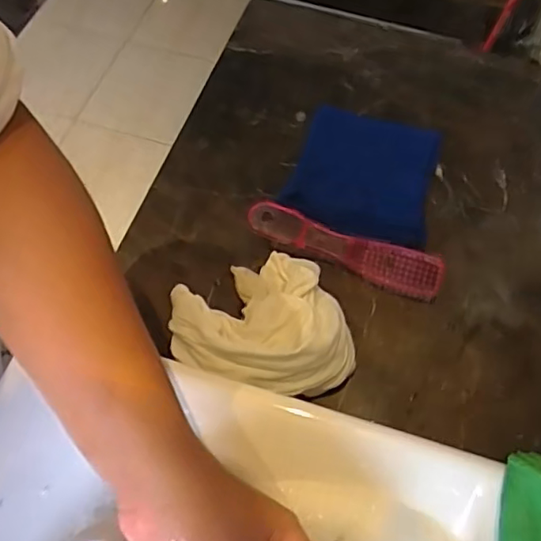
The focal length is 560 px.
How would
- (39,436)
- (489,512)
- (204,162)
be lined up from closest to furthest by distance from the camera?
(489,512) < (39,436) < (204,162)

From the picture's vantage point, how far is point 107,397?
11.31 inches

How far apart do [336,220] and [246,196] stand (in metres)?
0.098

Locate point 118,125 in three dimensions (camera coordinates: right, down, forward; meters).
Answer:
(-0.386, -0.374, 1.461)

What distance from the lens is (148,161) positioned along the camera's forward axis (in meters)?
1.426

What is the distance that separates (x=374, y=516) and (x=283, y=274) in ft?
0.687

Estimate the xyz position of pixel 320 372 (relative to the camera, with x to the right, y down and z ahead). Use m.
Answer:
(0.040, 0.080, 0.446)

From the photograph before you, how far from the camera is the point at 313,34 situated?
0.647 meters

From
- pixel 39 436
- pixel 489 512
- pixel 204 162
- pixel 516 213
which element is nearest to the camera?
pixel 489 512

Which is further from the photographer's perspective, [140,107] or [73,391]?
[140,107]

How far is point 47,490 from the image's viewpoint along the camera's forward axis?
1.218ft

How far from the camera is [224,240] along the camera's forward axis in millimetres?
548

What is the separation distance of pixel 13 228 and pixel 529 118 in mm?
524

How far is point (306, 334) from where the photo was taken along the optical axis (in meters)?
0.444

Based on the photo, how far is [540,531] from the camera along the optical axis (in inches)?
12.16

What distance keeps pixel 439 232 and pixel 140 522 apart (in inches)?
15.04

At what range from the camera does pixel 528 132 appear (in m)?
0.572

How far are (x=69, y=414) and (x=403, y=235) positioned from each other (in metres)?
0.350

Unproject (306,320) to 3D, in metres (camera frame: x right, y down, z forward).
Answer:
(0.029, 0.039, 0.448)

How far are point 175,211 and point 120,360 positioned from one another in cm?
30.5

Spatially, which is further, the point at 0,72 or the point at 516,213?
the point at 516,213

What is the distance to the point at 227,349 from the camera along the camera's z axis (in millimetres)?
427

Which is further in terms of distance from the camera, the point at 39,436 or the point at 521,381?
the point at 521,381
